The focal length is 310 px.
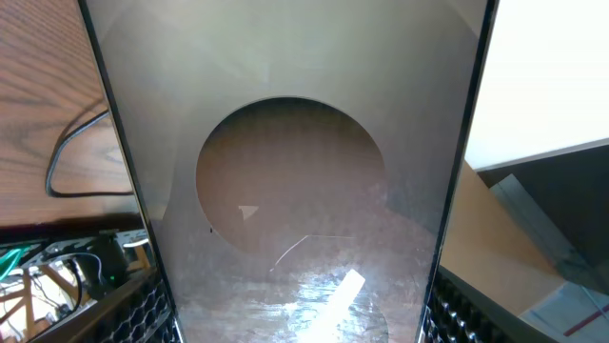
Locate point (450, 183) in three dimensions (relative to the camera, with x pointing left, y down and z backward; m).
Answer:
(-0.033, 0.003, -0.072)

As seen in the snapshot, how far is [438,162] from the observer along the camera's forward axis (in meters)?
0.069

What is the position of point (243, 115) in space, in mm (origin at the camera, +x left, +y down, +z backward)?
(14, -12, -66)

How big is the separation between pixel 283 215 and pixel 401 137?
3.3cm

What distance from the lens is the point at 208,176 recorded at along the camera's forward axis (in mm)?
72

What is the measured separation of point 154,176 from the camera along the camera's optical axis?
7.2 cm

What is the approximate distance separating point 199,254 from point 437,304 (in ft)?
0.215

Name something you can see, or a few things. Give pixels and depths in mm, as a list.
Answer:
- phone [290, 171]: 71 mm

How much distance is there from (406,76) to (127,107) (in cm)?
5.8

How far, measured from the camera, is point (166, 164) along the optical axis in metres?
0.071

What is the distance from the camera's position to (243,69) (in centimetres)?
6.1

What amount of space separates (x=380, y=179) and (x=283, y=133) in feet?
0.081

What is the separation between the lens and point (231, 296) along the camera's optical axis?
0.089 m

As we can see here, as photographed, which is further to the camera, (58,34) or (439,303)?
(58,34)

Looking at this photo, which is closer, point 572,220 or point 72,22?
point 72,22

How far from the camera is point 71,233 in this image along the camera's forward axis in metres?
0.452

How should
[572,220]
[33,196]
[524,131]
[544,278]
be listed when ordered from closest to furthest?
[33,196], [524,131], [572,220], [544,278]

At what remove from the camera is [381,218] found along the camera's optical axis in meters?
0.076
